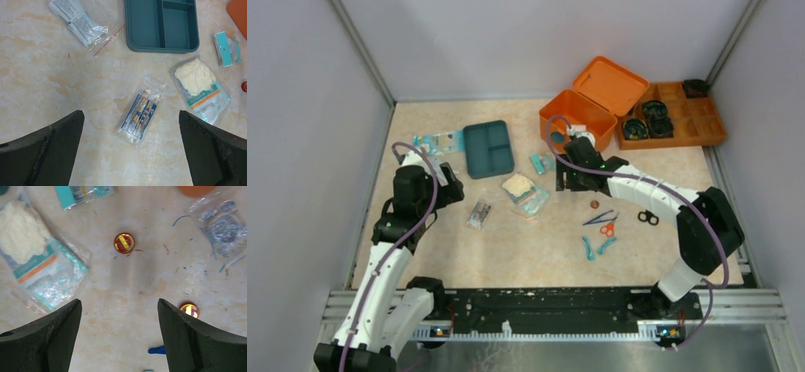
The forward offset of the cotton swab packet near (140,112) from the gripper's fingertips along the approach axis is 97 mm.
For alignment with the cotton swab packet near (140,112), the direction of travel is right.
